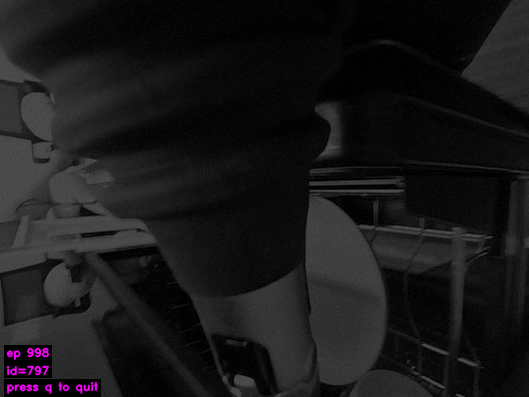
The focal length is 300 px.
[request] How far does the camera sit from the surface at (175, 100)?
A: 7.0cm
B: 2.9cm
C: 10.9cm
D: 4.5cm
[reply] D
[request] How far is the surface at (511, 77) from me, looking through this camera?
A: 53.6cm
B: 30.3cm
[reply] A
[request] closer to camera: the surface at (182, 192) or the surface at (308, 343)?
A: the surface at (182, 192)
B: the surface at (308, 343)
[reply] A
